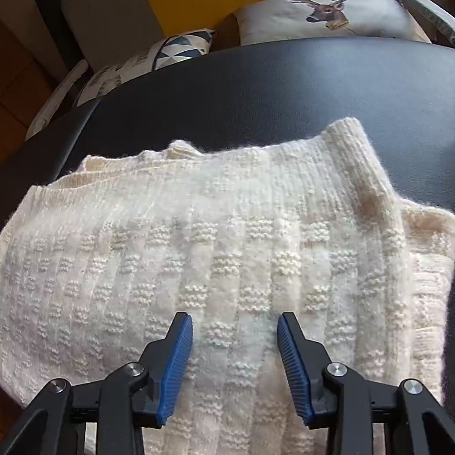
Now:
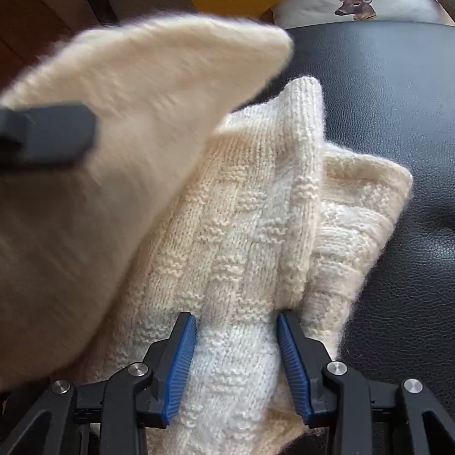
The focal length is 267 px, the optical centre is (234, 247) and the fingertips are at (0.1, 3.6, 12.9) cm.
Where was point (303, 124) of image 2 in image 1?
[374, 177]
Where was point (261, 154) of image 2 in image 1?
[338, 207]
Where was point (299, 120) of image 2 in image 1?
[369, 173]
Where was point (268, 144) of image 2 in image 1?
[342, 197]
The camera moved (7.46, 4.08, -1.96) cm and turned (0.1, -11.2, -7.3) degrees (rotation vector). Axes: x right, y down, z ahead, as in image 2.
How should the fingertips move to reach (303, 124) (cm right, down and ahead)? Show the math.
In image 1: (374, 177)
Lens distortion: too large to triangulate
Depth by eye: about 13.7 cm
Right of the camera: about 3.9 cm
Down from the camera: about -7.0 cm
Offset = (right, down, depth) - fingertips = (3.9, -7.0, 13.7) - (0.1, 3.6, 12.9) = (3.8, -10.6, 0.8) cm
If I closed now, would that point be between the fingertips? no
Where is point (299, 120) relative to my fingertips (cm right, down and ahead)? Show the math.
In image 1: (369, 173)
Lens distortion: too large to triangulate
Depth by eye: about 13.7 cm
Right of the camera: about 3.7 cm
Down from the camera: about -7.3 cm
Offset = (right, down, depth) - fingertips = (3.7, -7.3, 13.7) - (0.1, 3.6, 12.9) = (3.6, -10.9, 0.8) cm
If I closed now, would that point be between the fingertips? no
